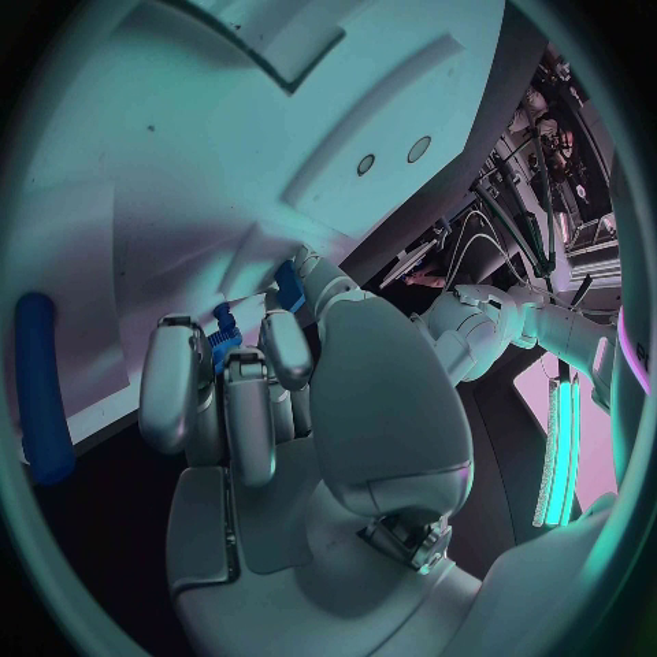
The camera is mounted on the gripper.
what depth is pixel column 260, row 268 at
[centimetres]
11.6 cm.

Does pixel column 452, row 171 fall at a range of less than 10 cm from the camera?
No.

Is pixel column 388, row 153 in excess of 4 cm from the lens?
Yes.

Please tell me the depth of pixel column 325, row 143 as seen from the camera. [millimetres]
69 mm.

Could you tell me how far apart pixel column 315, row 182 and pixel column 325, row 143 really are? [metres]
0.017 m.

